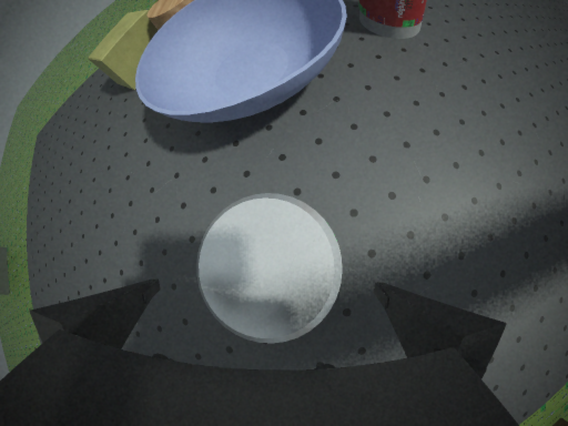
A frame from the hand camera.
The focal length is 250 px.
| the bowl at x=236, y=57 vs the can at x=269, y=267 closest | the can |
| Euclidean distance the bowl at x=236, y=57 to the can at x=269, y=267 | 20.1 cm |
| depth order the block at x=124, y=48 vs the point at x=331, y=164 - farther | the block at x=124, y=48 |
